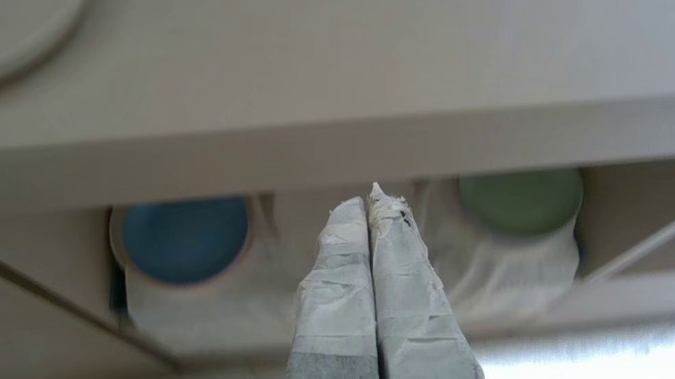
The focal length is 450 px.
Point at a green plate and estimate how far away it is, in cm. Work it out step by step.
Pixel: (521, 199)
Endpoints: (465, 209), (582, 200)
Span in pixels = sqrt((582 - 465)^2 + (209 - 200)^2) = 117 px
Real span ≈ 17.5 cm
Distance from the camera = focal length * real span / span in pixels = 450 * 17.5 / 117 = 67.3 cm
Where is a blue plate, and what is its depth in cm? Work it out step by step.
Pixel: (184, 237)
Endpoints: (125, 248), (246, 237)
Span in pixels = sqrt((246 - 125)^2 + (248 - 237)^2) = 121 px
Real span ≈ 18.1 cm
Distance from the camera = focal length * real span / span in pixels = 450 * 18.1 / 121 = 67.3 cm
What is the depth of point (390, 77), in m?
0.299
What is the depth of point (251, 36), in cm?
31.4
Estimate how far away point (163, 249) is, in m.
0.681
